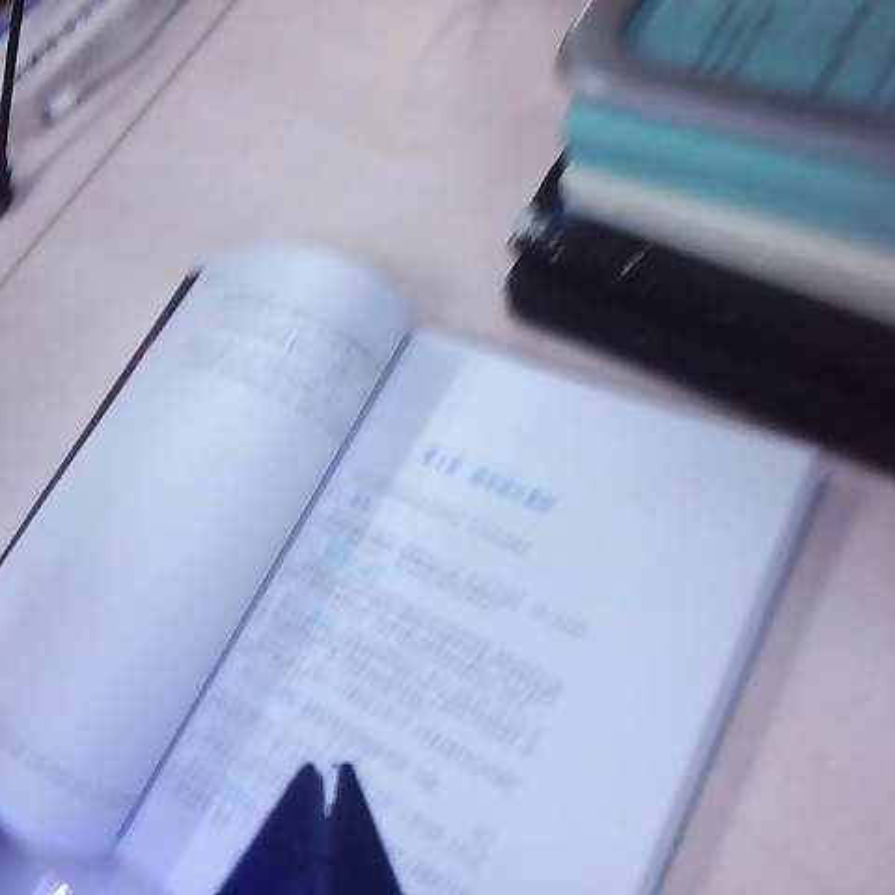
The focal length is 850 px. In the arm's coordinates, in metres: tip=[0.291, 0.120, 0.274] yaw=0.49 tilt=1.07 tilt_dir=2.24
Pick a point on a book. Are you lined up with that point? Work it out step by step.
Book: pixel (459, 597)
Going straight down, the gripper lands at: (597, 868)
Gap right in the image ~ -0.045 m
Gap up in the image ~ 0.096 m
Image right, in the arm's axes = (cos(yaw), sin(yaw)) = (cos(0.49), sin(0.49)) = (0.882, 0.471)
Image up, in the arm's axes = (-sin(yaw), cos(yaw)) = (-0.471, 0.882)
Move = gap right * image right + gap up * image up = -0.045 * (0.882, 0.471) + 0.096 * (-0.471, 0.882) = (-0.085, 0.063) m
New position = tip + move = (0.291, 0.120) + (-0.085, 0.063) = (0.206, 0.183) m
Distance to move = sqrt((-0.085)**2 + 0.063**2) = 0.106 m
Lined up (within 0.02 m)? 0.106 >= 0.02, so no
